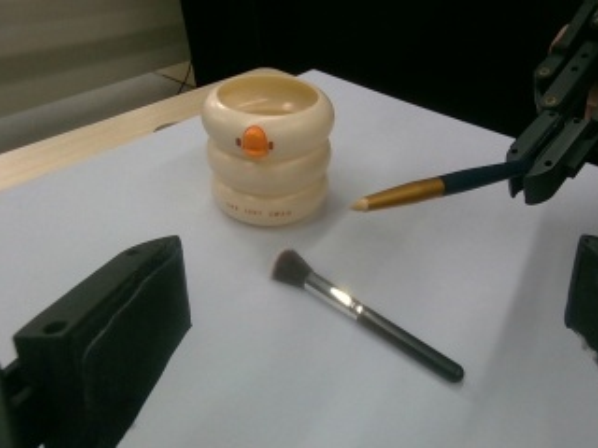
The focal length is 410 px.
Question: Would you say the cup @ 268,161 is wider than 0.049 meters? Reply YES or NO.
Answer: YES

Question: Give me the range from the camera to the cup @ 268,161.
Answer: 296 millimeters

